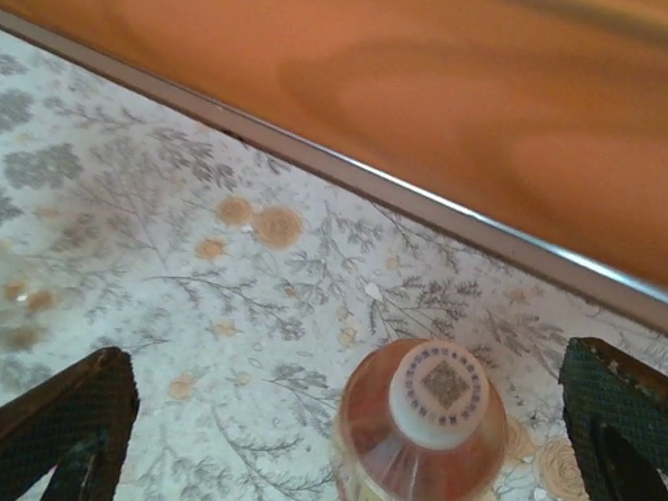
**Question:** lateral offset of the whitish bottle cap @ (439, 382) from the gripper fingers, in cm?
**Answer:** right by 3.0 cm

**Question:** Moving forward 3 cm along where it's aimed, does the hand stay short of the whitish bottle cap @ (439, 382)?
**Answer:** yes

